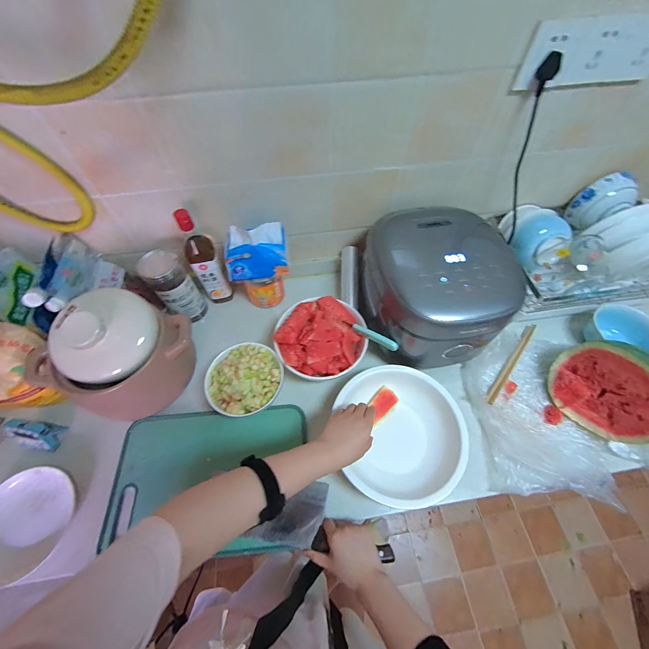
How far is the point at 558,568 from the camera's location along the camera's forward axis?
102.7 cm

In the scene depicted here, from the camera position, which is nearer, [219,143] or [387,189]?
[219,143]

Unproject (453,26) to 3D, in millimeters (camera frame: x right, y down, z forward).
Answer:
(190, -440, 421)

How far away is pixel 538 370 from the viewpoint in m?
0.641

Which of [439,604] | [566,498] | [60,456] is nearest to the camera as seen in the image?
[60,456]

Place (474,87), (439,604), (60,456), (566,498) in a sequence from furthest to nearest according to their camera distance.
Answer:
1. (566,498)
2. (439,604)
3. (60,456)
4. (474,87)

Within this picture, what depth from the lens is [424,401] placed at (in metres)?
0.623

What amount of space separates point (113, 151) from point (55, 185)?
0.458 feet

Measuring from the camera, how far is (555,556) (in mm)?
1050

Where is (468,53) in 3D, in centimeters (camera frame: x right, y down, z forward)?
(22.7, -42.6, 44.8)

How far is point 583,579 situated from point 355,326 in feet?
4.246

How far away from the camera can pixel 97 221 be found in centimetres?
58.5

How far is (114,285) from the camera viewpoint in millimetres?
636

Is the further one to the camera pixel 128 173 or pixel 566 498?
pixel 566 498

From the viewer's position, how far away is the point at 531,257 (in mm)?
658

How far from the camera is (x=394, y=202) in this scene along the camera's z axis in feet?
2.149

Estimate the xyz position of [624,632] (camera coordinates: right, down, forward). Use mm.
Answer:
(980, 1007, 927)

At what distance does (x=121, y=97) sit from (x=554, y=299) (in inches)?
35.05

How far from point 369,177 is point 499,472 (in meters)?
0.629

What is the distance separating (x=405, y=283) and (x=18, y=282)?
80.4cm

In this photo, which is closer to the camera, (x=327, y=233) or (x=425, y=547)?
(x=327, y=233)

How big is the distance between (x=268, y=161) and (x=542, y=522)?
155.4cm

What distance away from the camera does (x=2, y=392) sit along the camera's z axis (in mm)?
556
